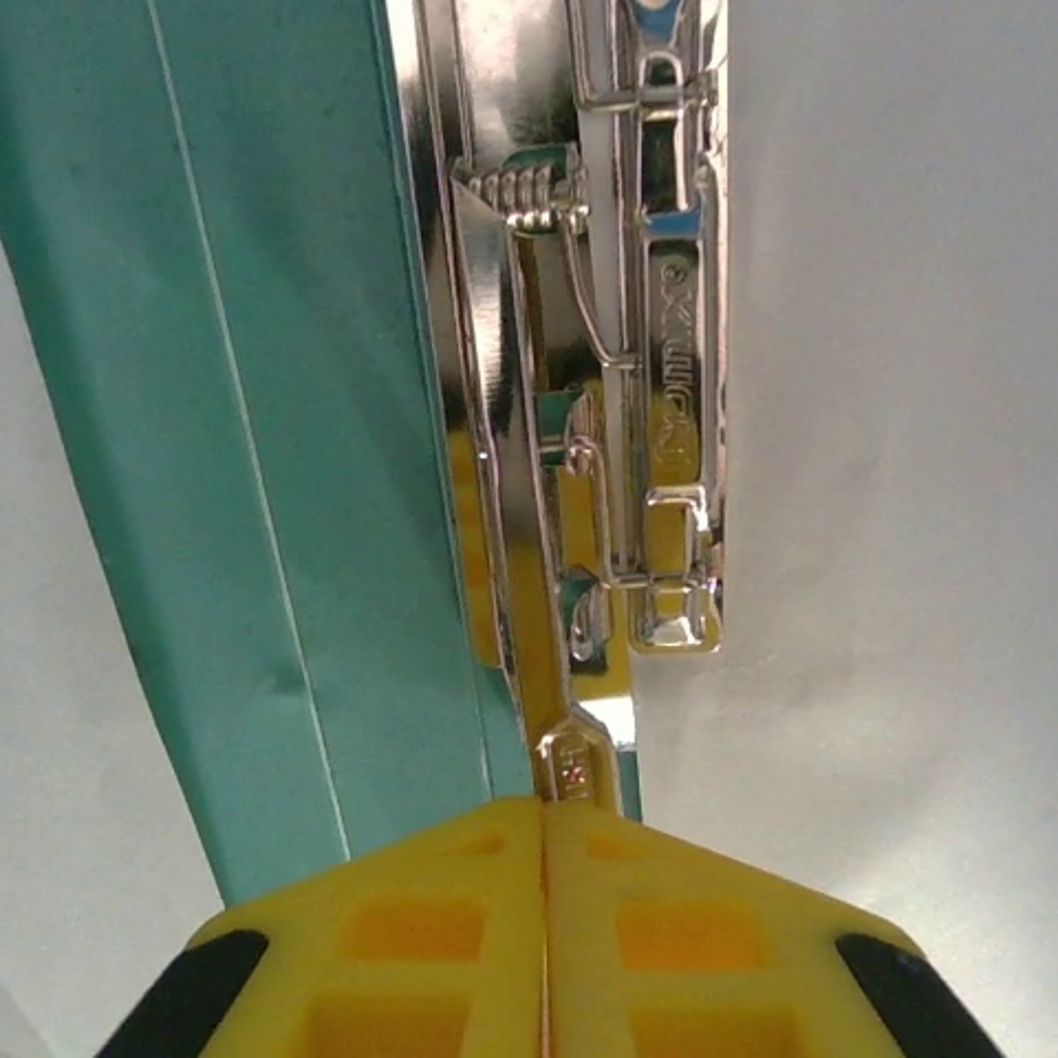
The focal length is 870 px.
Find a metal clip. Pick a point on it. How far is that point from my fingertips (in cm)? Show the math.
Where the fingertips would meet: at (550, 838), depth ≈ 9.4 cm
Metal clip: at (565, 120), depth ≈ 8.0 cm
Forward = object depth − fingertip depth = 8.0 − 9.4 = -1.4 cm
Right of the fingertips ≈ 0.1 cm
Down from the fingertips ≈ -7.1 cm
Total distance = √(forward² + right² + down²) = √((-1.4)² + 0.1² + (-7.1)²) = 7.2 cm
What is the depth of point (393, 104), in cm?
7.8
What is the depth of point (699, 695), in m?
0.105
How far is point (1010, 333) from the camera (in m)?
0.090
